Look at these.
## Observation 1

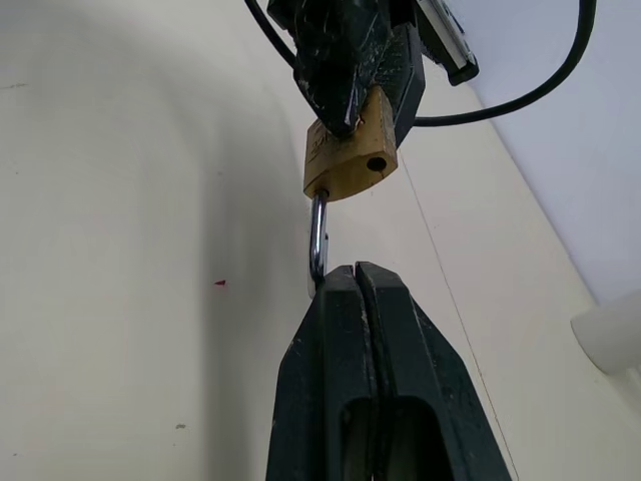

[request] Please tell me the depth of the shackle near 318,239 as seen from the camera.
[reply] 10.2 centimetres
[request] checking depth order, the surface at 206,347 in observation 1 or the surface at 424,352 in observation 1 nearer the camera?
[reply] the surface at 424,352 in observation 1
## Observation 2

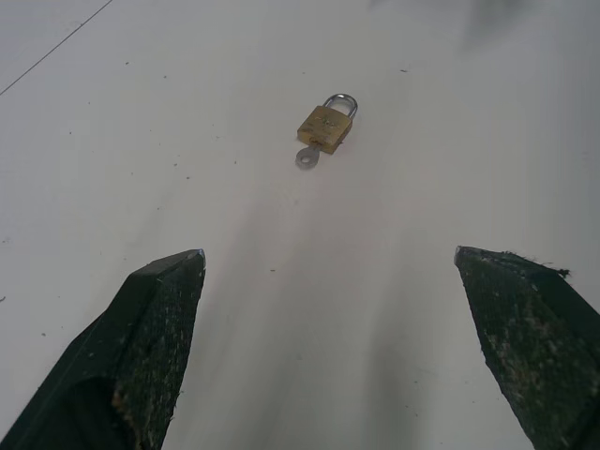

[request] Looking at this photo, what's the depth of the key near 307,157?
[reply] 21.6 centimetres
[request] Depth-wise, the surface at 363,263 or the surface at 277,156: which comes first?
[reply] the surface at 363,263
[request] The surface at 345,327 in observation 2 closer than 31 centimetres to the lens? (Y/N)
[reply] Y
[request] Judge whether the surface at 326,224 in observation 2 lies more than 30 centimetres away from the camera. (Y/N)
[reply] N
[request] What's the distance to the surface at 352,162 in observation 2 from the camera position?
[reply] 21.4 centimetres
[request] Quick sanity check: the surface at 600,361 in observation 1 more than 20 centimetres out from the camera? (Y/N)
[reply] Y
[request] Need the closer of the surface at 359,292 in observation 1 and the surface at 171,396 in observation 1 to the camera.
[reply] the surface at 359,292 in observation 1
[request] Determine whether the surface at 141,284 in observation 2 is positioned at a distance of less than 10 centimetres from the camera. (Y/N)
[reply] Y
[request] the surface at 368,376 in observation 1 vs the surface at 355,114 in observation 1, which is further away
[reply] the surface at 355,114 in observation 1
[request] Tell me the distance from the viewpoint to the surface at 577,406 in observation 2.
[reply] 6.1 centimetres
